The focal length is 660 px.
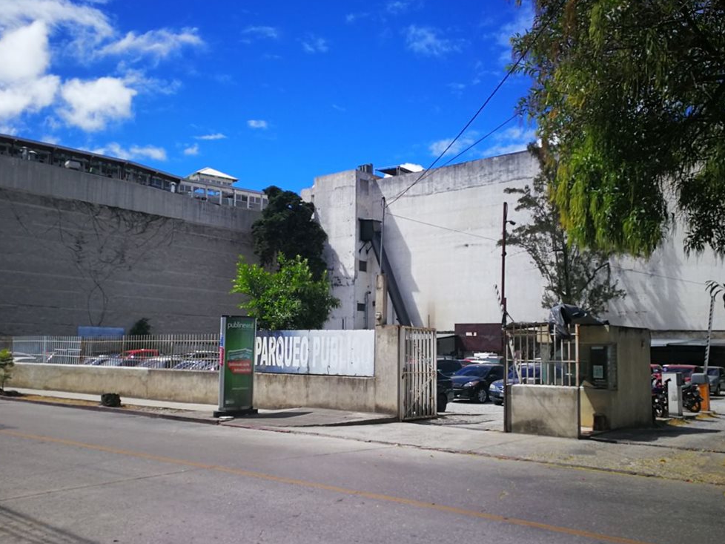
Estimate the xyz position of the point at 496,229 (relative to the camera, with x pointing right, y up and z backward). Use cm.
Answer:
(1102, 346, -5411)

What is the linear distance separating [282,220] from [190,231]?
795 cm

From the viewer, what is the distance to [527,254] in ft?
168

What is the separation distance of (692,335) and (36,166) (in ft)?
157

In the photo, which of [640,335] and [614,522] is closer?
[614,522]

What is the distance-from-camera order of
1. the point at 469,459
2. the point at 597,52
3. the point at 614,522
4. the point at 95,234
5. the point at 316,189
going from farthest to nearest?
1. the point at 316,189
2. the point at 95,234
3. the point at 469,459
4. the point at 597,52
5. the point at 614,522

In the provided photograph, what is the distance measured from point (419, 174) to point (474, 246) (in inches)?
400

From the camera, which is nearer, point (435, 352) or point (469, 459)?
point (469, 459)

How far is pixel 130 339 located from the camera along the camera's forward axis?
77.7 feet

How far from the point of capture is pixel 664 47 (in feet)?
26.0

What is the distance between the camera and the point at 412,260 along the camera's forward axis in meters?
59.8

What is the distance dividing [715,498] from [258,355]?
13.8m

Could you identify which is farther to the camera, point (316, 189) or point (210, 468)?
point (316, 189)

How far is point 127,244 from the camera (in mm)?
51866

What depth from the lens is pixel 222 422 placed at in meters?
15.9

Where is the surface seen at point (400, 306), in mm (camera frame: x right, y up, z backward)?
(3472, -3115, -59577)

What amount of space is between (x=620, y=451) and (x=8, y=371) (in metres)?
24.5

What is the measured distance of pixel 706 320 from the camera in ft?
149

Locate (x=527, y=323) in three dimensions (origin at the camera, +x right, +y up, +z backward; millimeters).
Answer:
(3554, -1121, -14096)

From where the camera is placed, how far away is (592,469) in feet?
33.7

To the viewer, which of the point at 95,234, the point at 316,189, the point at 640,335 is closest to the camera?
the point at 640,335

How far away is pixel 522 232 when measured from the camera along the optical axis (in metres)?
44.7

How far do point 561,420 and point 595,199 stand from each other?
586cm
